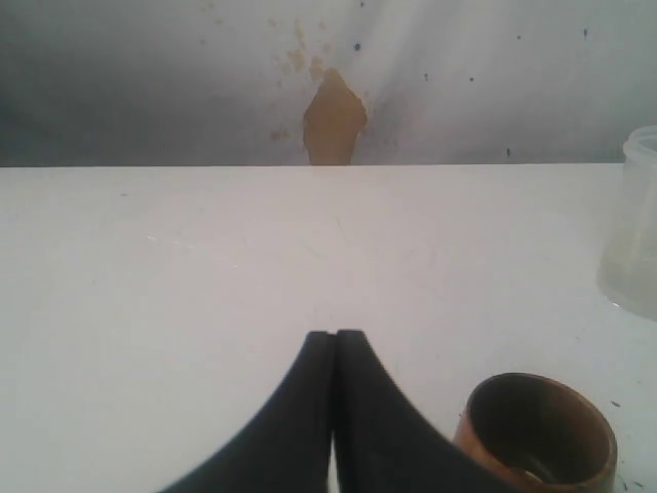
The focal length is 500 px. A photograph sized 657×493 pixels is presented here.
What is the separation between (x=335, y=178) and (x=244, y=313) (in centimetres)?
30.5

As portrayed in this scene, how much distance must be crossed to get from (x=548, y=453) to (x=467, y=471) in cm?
27.2

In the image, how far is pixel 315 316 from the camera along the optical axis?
0.435 m

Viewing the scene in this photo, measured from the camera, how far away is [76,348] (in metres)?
0.407

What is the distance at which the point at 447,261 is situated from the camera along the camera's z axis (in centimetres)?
51.0

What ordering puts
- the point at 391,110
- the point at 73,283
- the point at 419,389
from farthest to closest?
the point at 391,110 → the point at 73,283 → the point at 419,389

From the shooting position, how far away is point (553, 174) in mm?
700

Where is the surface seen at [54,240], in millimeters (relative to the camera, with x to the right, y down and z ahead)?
(-298, 18, 557)

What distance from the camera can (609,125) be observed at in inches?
32.16

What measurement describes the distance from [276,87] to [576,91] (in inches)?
18.95

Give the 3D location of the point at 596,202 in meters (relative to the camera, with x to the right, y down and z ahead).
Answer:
(0.328, -0.026, 0.621)

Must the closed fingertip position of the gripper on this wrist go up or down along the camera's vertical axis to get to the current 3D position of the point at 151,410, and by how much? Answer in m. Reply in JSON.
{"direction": "down", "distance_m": 0.096}

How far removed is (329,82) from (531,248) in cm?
46.4

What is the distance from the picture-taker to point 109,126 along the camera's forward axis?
35.89 inches

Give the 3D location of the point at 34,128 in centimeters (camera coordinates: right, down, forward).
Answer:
(-52.6, -17.1, 91.6)

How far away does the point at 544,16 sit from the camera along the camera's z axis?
29.68 inches

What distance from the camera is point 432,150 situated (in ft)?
2.874

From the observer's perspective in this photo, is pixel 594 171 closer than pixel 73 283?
No

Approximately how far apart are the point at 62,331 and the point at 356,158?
59.0cm

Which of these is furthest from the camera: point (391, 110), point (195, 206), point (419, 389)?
point (391, 110)

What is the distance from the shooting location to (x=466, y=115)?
33.07 inches

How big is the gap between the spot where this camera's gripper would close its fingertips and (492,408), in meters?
0.200

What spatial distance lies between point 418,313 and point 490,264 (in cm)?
11.2

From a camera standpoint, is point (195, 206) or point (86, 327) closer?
point (86, 327)

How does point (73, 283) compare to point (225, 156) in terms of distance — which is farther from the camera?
point (225, 156)

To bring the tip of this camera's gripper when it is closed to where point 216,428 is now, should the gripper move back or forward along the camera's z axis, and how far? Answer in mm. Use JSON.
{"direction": "forward", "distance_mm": 217}

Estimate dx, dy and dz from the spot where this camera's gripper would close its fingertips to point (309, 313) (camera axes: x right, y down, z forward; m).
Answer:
(-0.017, 0.046, 0.320)
